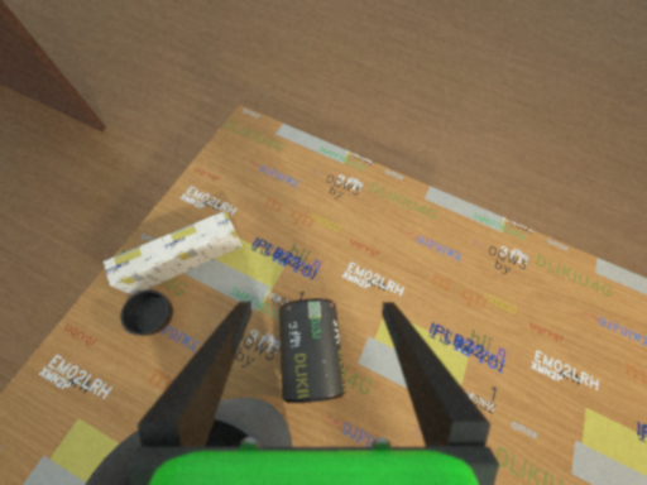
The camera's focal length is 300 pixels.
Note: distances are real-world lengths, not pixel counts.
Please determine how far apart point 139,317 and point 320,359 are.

0.26 m

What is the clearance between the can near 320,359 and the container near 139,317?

0.14 m

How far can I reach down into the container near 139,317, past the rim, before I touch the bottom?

0.02 m

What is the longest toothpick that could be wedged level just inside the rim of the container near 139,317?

0.05 m

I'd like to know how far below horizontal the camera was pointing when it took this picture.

67°

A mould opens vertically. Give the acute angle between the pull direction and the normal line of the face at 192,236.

0°

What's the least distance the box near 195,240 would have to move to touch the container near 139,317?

0.01 m

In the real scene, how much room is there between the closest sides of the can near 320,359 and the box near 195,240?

0.12 m

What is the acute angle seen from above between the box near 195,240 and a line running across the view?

29°

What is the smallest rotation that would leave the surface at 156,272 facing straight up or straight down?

89°

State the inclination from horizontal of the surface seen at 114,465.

89°

